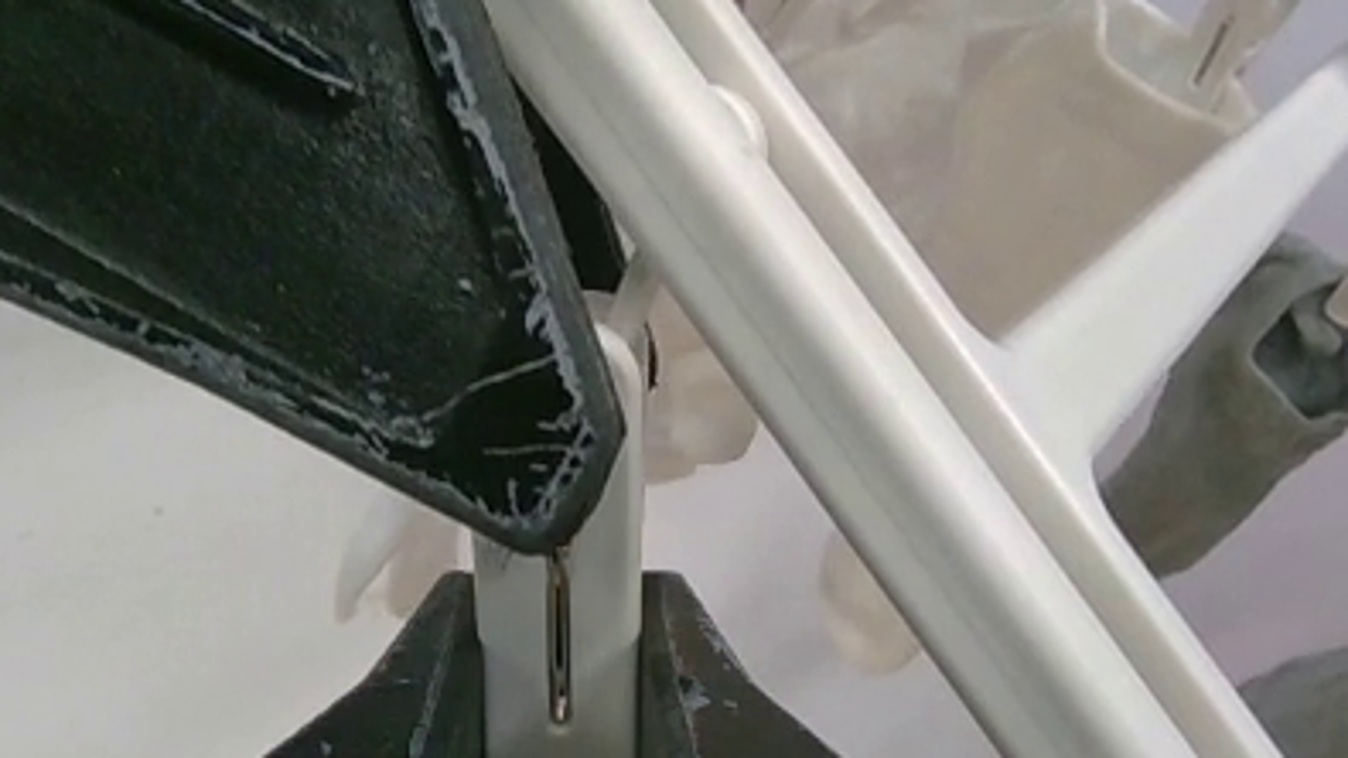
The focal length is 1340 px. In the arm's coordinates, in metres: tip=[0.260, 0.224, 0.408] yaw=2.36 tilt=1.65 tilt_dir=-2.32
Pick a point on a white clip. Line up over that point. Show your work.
White clip: pixel (554, 616)
Spot straight below the gripper: (567, 602)
Offset right in the picture: about -0.009 m
Offset up in the picture: about -0.018 m
Picture right, in the arm's axes = (cos(yaw), sin(yaw)) = (cos(2.36), sin(2.36)) = (-0.710, 0.704)
Picture up, in the arm's axes = (-sin(yaw), cos(yaw)) = (-0.704, -0.710)
Move = offset right * picture right + offset up * picture up = -0.009 * (-0.710, 0.704) + (-0.018) * (-0.704, -0.710) = (0.019, 0.006) m
Goal = tip + move = (0.260, 0.224) + (0.019, 0.006) = (0.279, 0.230) m
Length of the move = sqrt(0.019^2 + 0.006^2) = 0.01992 m
Lined up before the move (within 0.02 m)? 0.01992 < 0.02, so yes
